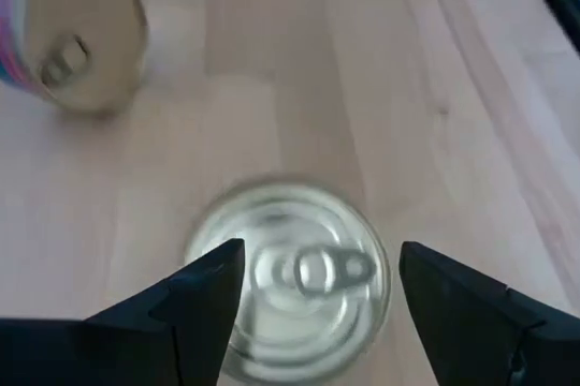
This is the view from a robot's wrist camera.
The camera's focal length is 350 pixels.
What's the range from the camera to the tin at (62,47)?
17.7 cm

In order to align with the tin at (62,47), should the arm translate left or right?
left

